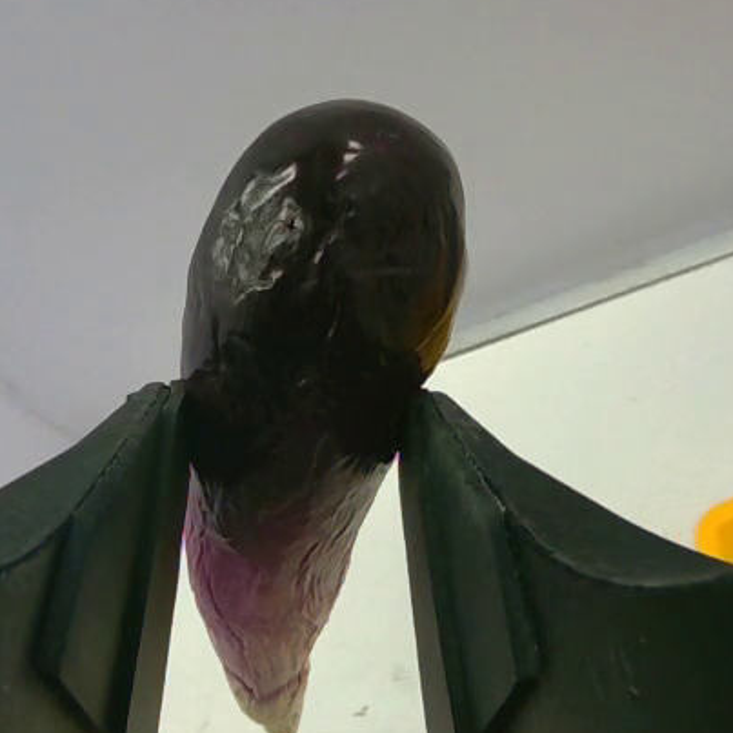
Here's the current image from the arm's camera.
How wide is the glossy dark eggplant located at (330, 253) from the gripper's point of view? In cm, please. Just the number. 3.9
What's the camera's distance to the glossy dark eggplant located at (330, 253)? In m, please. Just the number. 0.114
